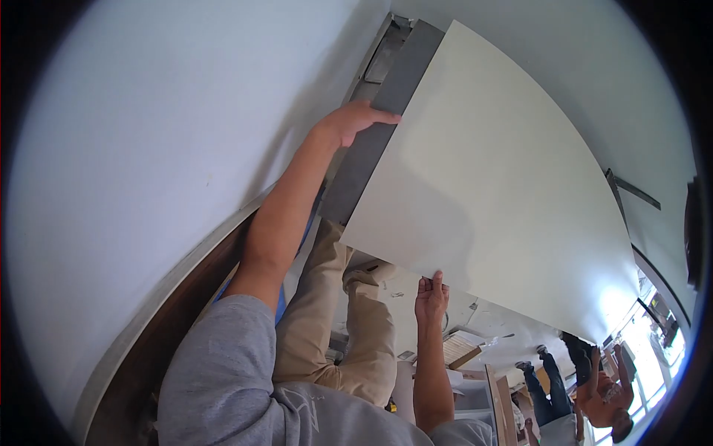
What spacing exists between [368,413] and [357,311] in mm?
508

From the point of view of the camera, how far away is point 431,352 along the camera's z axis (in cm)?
40.7

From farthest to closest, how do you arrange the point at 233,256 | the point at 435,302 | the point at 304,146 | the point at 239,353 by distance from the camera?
1. the point at 435,302
2. the point at 304,146
3. the point at 233,256
4. the point at 239,353

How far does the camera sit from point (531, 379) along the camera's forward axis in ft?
3.919

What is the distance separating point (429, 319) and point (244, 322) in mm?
391

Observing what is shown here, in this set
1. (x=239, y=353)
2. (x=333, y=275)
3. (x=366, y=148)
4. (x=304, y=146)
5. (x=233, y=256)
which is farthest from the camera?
(x=333, y=275)

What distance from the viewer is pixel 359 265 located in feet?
3.318

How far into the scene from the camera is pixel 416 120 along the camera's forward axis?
0.334 m

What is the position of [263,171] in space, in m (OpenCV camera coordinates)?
(-0.146, -0.098, 0.332)

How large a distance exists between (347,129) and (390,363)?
553 mm

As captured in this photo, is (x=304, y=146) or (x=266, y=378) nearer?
(x=266, y=378)

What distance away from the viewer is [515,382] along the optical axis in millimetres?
1553

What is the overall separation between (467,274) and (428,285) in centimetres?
9.8

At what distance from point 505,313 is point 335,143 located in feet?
4.875

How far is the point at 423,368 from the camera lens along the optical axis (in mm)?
398

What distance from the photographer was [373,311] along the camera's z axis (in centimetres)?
73.4

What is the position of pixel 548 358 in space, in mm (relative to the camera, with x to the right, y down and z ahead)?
(1679, 1086, 1206)

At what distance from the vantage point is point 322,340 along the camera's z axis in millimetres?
457

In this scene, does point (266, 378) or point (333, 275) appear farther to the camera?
point (333, 275)

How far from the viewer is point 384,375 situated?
0.487 metres

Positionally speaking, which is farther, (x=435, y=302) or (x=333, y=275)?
(x=333, y=275)

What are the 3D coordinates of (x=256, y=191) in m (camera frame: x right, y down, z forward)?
(-0.156, -0.066, 0.334)

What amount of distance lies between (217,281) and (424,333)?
16.28 inches
